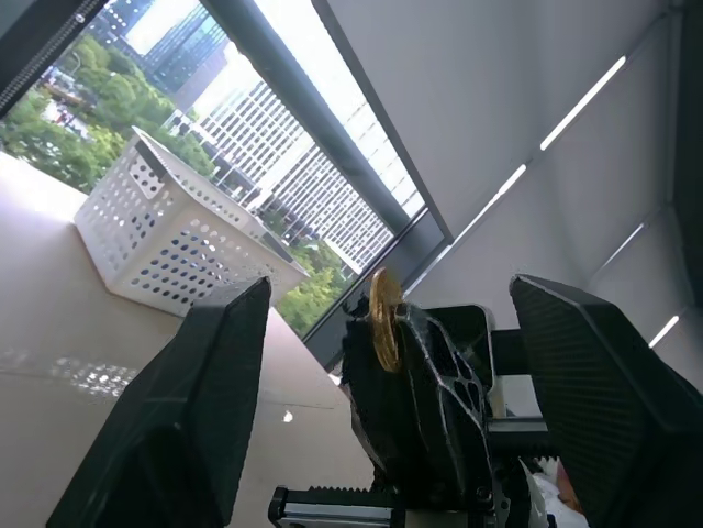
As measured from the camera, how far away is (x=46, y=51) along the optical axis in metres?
0.612

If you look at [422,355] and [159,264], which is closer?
[422,355]

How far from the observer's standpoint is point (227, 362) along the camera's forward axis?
74mm

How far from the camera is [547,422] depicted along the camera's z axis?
0.089 metres

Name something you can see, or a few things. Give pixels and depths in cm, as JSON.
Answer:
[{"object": "gold coin", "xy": [382, 321], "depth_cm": 9.8}]

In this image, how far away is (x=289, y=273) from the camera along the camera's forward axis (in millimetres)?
531

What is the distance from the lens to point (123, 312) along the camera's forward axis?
0.366 m

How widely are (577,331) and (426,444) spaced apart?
0.154 ft

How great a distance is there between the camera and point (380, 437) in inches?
4.11

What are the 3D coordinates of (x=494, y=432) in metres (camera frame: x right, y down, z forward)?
(0.042, 0.048, 0.127)

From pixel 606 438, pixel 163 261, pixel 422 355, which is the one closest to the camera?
pixel 606 438

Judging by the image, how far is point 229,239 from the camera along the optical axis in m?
0.431

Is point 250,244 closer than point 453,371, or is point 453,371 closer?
point 453,371

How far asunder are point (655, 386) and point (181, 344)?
2.82 inches

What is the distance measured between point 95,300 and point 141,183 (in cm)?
12.3

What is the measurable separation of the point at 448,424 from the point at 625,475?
0.043m

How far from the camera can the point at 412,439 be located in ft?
0.340

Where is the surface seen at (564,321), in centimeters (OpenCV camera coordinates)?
(3.9, 1.0, 8.0)
